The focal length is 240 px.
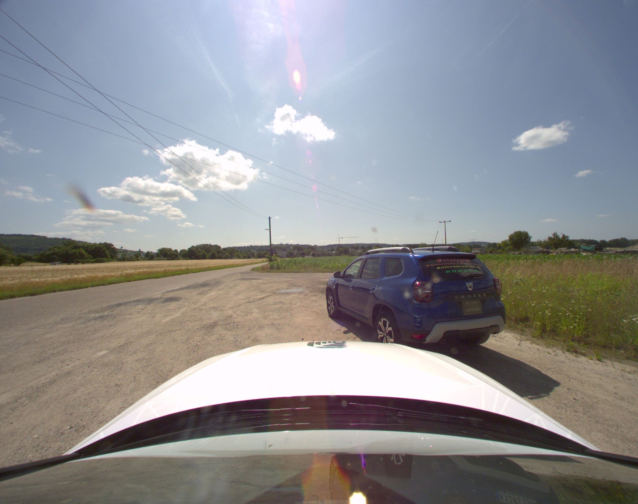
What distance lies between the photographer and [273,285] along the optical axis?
12.8 m

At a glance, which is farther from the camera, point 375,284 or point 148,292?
point 148,292

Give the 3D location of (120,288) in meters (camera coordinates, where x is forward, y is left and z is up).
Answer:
(12.27, 10.45, -1.90)

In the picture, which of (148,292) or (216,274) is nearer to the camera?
(148,292)

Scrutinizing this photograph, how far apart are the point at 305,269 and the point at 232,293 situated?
12.6 metres

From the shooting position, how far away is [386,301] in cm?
351

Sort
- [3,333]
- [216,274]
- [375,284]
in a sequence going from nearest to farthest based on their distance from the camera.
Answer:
[375,284] < [3,333] < [216,274]

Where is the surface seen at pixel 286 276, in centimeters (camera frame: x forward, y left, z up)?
(1815, 283, -192)

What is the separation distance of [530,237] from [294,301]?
282 ft

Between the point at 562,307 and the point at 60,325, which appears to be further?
the point at 60,325

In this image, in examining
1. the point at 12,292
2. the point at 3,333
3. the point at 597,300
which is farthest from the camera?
the point at 12,292

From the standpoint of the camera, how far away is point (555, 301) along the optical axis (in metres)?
5.10

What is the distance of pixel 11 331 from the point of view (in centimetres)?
516

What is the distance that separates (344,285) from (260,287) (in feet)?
24.9

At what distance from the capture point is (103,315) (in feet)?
21.5

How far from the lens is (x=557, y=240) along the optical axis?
60.9 meters

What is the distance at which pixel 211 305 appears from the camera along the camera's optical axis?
8.01 meters

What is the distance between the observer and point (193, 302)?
8.53 m

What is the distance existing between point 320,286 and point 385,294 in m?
8.50

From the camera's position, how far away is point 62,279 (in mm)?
12752

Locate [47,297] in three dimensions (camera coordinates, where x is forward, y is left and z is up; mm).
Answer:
(9495, 10967, -1845)

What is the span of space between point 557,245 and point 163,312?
87510 millimetres

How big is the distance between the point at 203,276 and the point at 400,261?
18.9m
